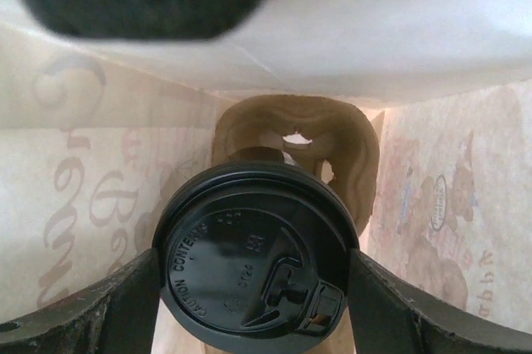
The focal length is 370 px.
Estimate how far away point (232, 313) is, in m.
0.144
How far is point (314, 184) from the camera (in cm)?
13.6
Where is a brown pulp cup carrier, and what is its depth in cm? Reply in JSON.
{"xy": [256, 124], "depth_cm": 19.6}
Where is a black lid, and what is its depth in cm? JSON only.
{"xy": [256, 236], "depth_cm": 13.8}
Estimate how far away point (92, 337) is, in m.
0.081
